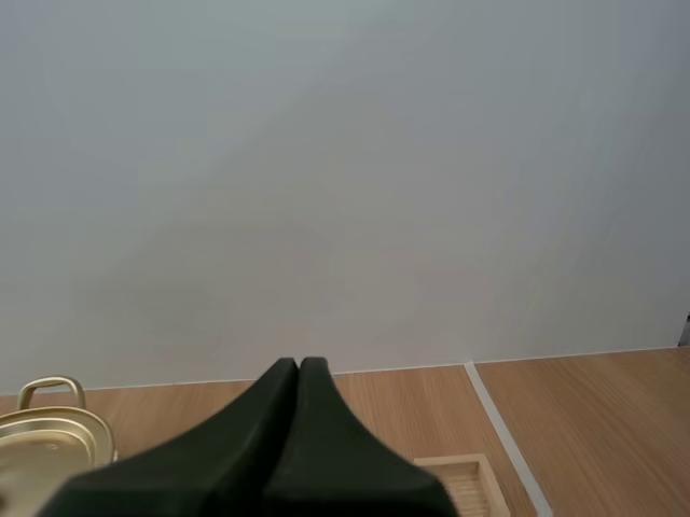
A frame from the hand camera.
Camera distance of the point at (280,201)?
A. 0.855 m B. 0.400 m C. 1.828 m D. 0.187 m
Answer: B
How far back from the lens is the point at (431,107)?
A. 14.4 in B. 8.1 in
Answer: A
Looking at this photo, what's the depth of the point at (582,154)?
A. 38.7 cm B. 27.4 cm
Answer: A
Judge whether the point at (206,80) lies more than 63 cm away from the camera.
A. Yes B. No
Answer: B
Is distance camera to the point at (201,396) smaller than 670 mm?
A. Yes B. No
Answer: A
